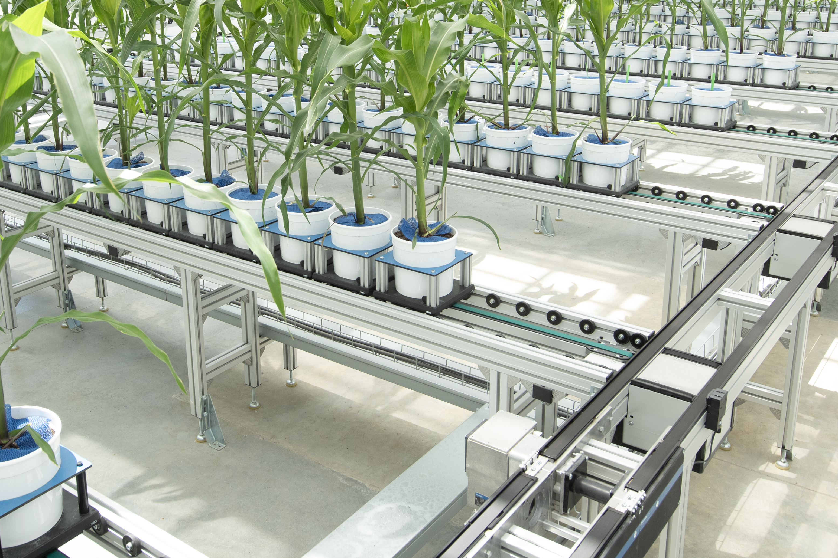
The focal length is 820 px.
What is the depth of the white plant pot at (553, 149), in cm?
247.3
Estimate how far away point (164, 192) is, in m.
2.191
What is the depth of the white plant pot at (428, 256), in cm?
177.7
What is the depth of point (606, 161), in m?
2.379
